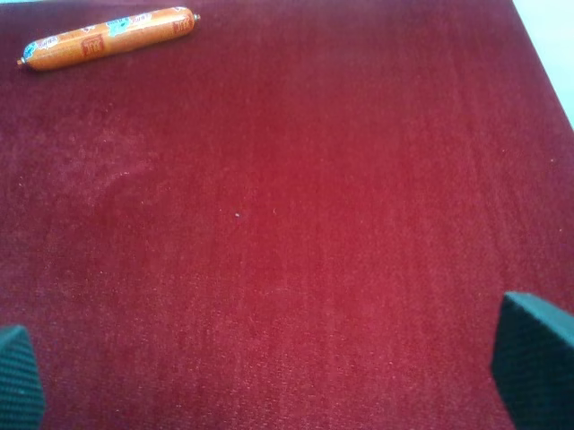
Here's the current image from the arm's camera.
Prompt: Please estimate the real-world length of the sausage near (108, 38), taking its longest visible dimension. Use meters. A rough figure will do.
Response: Best guess, 0.18 meters.

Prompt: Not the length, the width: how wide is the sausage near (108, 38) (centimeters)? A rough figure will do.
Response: roughly 3 centimeters

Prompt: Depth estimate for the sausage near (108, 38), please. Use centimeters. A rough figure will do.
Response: The sausage near (108, 38) sits about 54 centimeters away.

